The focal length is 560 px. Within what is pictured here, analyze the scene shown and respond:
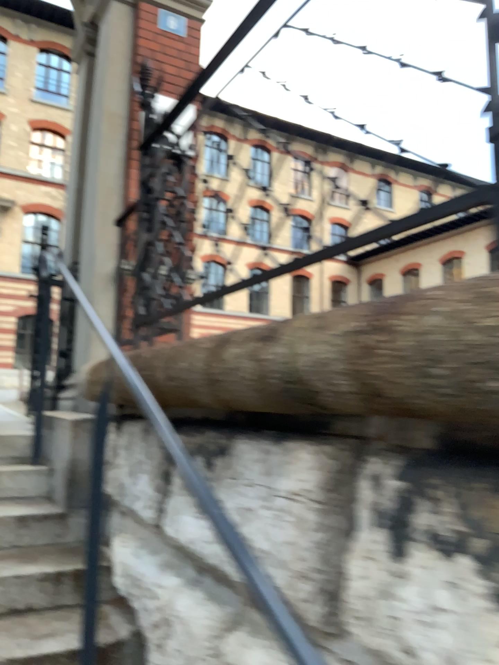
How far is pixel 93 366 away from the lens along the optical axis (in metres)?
1.82

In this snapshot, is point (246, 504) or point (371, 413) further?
point (246, 504)

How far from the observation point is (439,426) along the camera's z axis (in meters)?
0.86

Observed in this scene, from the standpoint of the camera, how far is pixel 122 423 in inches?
86.2

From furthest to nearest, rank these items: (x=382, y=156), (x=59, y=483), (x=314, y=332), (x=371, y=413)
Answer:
(x=59, y=483)
(x=382, y=156)
(x=314, y=332)
(x=371, y=413)

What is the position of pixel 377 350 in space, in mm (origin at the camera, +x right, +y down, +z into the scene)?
(181, 36, 787)

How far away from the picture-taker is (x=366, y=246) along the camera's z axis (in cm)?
112

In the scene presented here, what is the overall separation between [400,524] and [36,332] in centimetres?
249

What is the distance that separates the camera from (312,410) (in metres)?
1.01

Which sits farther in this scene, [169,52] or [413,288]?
[169,52]

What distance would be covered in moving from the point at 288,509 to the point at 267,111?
101cm

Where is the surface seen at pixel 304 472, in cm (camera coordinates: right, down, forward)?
(11, 29, 109)

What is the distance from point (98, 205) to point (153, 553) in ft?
9.02

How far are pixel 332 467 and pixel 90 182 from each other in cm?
358

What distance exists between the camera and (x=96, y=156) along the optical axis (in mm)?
4078

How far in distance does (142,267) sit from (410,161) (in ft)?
5.30

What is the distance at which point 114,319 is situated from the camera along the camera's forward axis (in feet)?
11.9

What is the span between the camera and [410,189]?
1.03 m

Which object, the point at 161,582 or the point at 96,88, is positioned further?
the point at 96,88

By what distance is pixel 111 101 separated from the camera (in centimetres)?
398

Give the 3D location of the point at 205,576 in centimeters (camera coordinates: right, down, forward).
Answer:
(-11, 66, 146)

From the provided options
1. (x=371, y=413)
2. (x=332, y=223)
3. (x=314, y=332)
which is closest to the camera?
(x=371, y=413)

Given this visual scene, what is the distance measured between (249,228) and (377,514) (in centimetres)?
90
